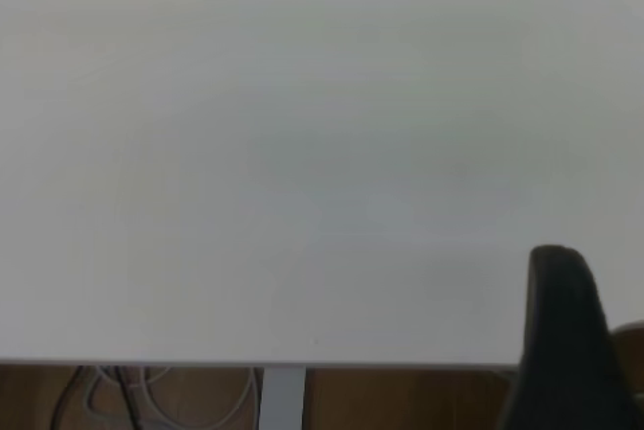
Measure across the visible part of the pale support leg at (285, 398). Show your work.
Actual span ≈ 6.2 cm
Edge pixels: (262, 397), (303, 400)
Span in pixels = √((303 - 262)² + (400 - 397)²) = 41 px
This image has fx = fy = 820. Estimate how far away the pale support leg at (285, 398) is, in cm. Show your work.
Distance from the camera = focal length × actual span / span in pixels = 820 × 6.2 / 41 = 124.0 cm
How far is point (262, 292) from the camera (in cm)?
46.4
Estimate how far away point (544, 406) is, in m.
0.083
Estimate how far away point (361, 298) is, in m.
0.462
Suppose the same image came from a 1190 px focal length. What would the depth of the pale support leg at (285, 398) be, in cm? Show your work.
Distance from the camera = focal length × actual span / span in pixels = 1190 × 6.2 / 41 = 180.0 cm
